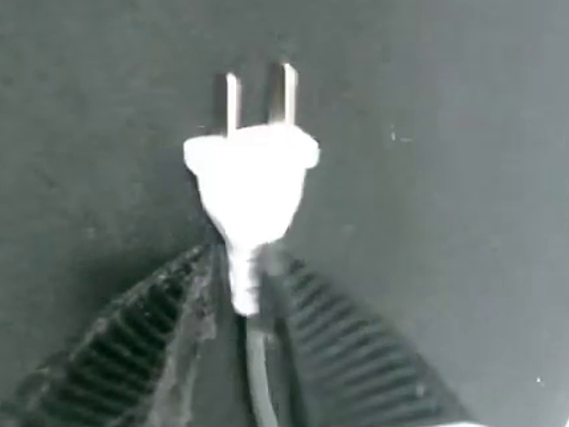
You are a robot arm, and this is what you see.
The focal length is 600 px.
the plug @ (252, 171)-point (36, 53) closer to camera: Point (36, 53).
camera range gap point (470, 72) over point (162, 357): 7.0 cm.
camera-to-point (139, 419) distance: 8.3 cm.
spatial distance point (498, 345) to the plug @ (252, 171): 14.2 cm.
